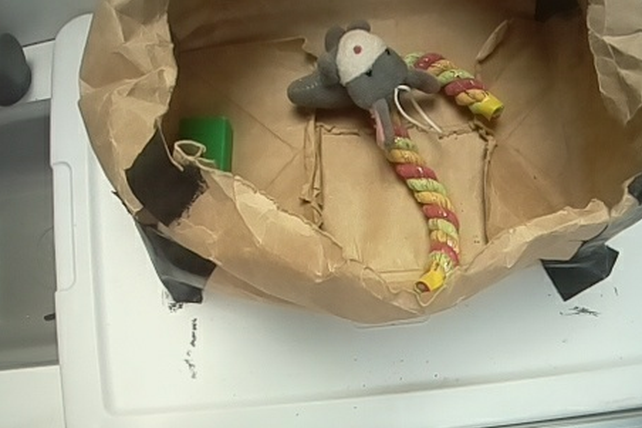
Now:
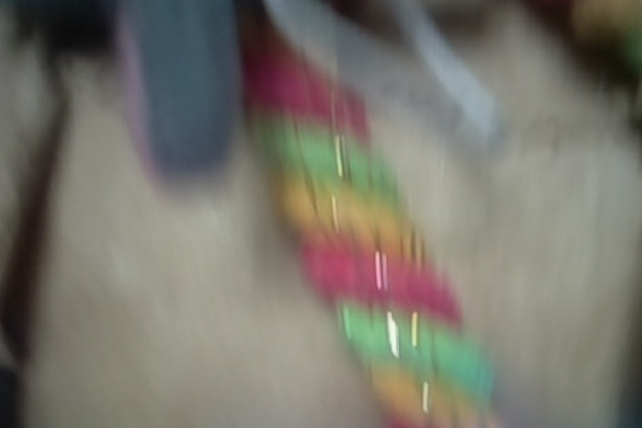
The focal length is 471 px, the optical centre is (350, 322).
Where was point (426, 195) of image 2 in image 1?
[423, 152]
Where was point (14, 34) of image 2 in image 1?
[293, 114]
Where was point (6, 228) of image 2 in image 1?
[304, 172]
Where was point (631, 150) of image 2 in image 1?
[476, 134]
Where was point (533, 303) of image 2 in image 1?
[454, 177]
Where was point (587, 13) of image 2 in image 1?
[458, 101]
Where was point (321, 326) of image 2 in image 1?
[400, 189]
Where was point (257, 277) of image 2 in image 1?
[380, 178]
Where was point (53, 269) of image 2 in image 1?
[321, 182]
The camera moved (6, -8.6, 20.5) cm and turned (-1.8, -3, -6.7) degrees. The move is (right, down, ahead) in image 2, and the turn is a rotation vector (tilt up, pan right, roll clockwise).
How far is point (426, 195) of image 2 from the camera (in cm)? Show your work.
In image 1: (423, 152)
Lens distortion: small
With the camera's turn undone = (423, 152) rotated by (1.8, 3, 6.7) degrees = (470, 145)
Parallax in y = 145 - 195 = -50 px
Pixels from centre = 145 - 322 = -177 px
Depth = (focal length * move down - pixels from centre * move ahead) / parallax = (471 * (-8.6) - (-177) * 20.5) / (-50) = (-4050.6 - (-3628.5)) / (-50) = -422.1 / (-50) = 8.4 cm
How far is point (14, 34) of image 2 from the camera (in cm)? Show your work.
In image 1: (293, 114)
Lens distortion: too large to triangulate
Depth ≈ 8.2 cm
